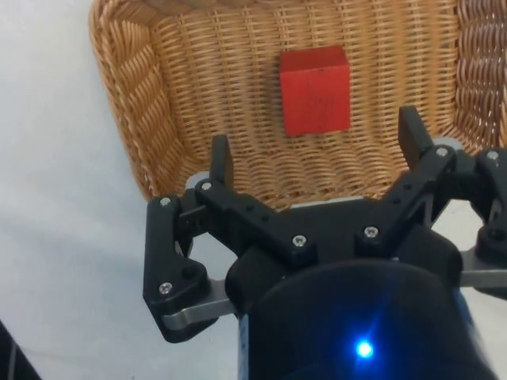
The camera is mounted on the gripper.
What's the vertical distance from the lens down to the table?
40.1 cm
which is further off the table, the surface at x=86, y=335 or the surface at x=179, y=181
The surface at x=179, y=181
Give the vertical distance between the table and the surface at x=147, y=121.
4.5 cm
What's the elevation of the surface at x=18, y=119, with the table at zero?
0.0 cm
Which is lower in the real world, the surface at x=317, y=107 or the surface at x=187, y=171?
The surface at x=187, y=171
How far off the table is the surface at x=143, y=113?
4.5 cm
